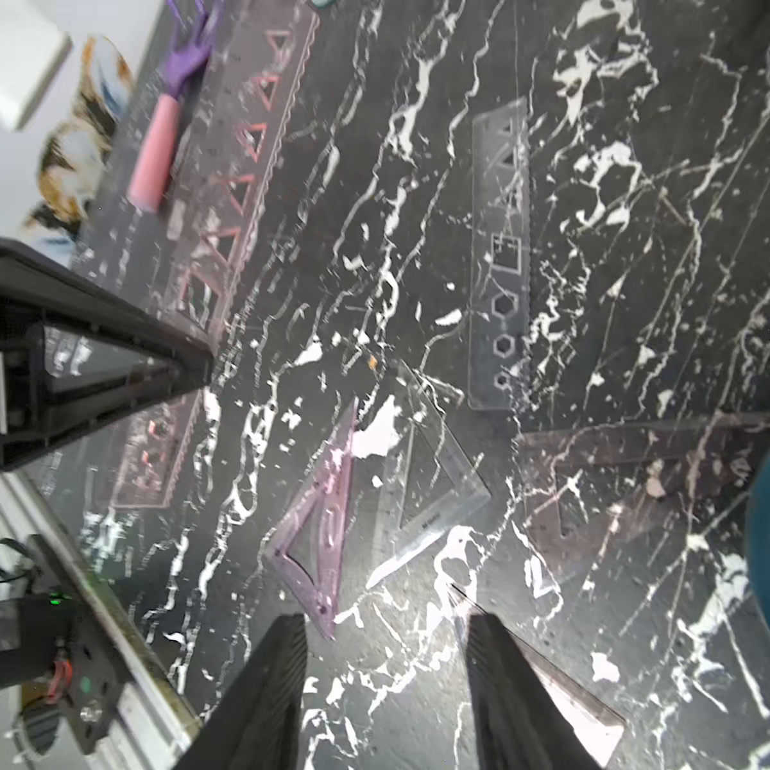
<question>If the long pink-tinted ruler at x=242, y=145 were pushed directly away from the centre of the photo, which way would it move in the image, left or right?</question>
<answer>left</answer>
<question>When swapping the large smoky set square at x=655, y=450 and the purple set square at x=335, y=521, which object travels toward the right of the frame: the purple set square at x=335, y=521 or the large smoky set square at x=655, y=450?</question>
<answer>the purple set square</answer>
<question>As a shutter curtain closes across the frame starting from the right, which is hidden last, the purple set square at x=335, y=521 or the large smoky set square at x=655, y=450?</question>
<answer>the purple set square</answer>
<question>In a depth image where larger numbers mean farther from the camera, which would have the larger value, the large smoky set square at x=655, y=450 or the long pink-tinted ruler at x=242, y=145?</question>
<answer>the long pink-tinted ruler</answer>
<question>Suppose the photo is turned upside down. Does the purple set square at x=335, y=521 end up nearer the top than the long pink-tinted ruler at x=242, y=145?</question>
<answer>yes</answer>
